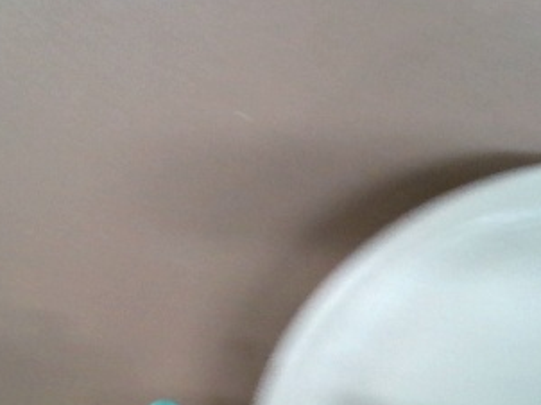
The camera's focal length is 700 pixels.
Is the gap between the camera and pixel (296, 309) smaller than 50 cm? yes
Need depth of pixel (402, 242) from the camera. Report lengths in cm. Maybe 20.0 cm.
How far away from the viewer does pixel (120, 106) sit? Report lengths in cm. The camera is 20.9 cm from pixel (120, 106).
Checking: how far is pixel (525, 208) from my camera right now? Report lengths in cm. 20.6 cm.
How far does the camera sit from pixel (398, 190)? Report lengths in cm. It's roughly 21.7 cm from the lens.
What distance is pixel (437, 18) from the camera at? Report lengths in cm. Maybe 20.7 cm.
